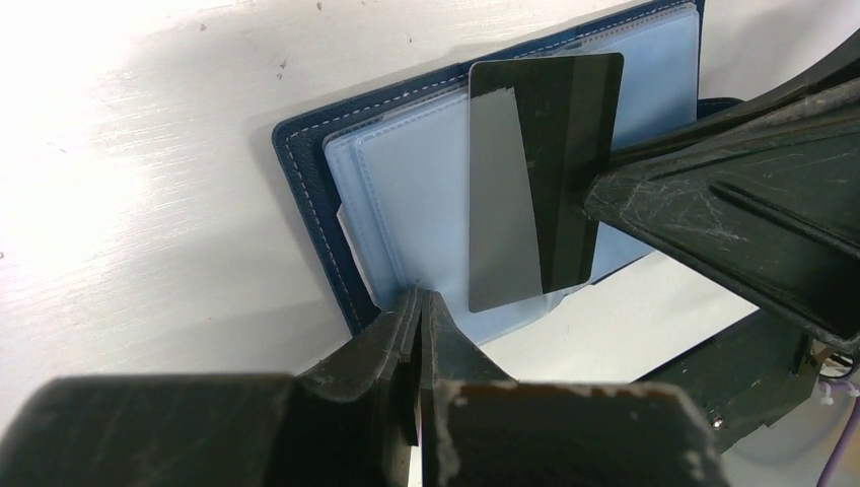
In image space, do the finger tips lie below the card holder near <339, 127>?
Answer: yes
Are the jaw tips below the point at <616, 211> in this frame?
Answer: yes
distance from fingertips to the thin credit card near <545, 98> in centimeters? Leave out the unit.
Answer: 7.5
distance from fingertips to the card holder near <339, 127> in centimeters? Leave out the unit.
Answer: 6.2
